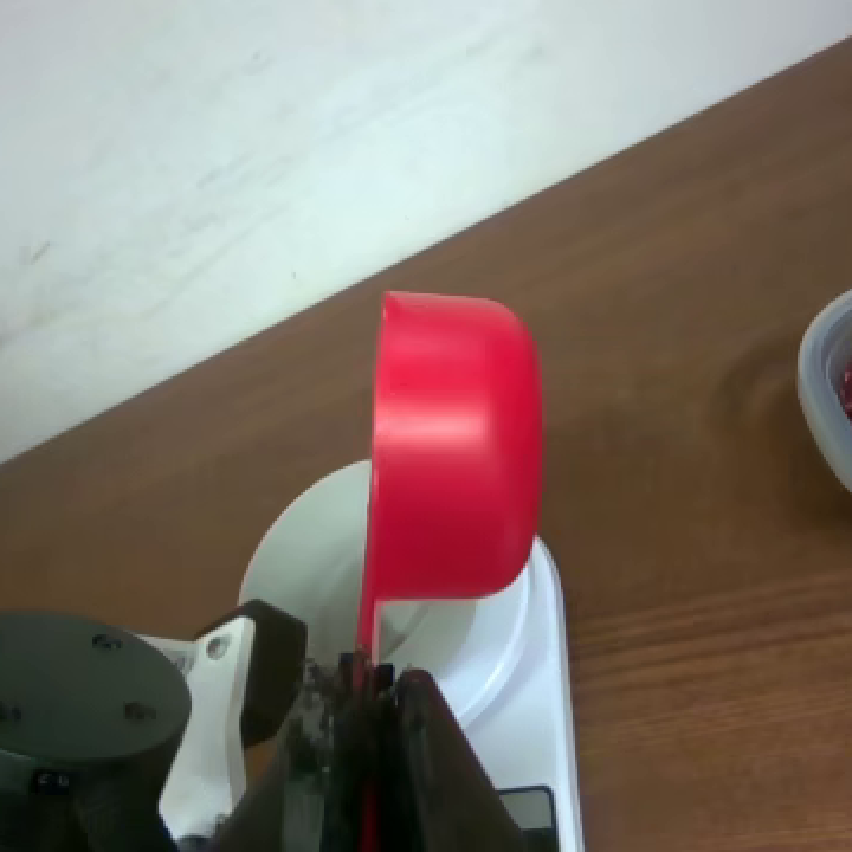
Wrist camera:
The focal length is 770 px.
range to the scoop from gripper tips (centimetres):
4
